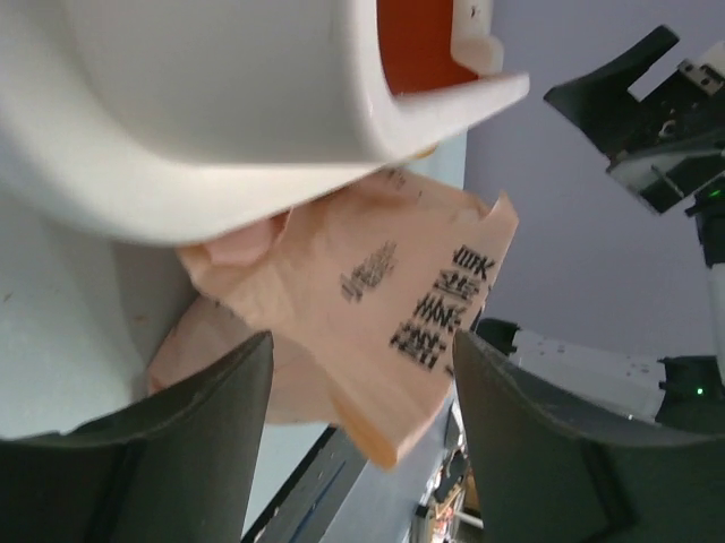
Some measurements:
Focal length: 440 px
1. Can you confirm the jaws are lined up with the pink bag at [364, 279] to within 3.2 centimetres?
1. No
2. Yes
1
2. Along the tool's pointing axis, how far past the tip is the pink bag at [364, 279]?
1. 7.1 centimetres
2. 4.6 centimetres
1
